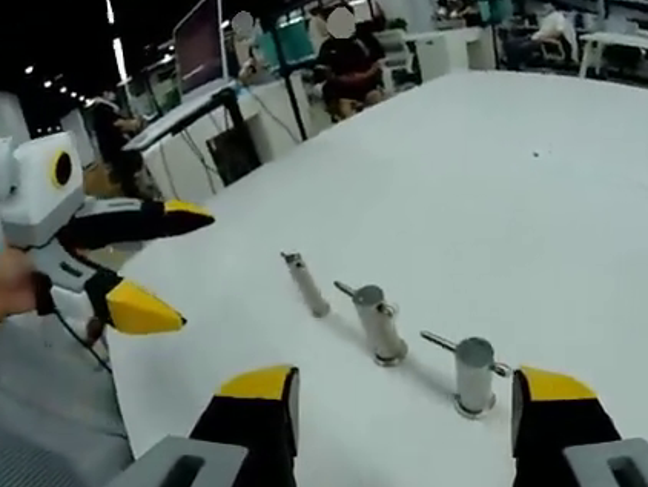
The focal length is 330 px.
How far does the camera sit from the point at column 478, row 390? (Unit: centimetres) 14.7
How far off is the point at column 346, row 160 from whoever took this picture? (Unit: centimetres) 54.1
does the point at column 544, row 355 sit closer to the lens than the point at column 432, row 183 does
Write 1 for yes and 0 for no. 1
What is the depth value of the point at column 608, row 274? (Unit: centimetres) 19.3
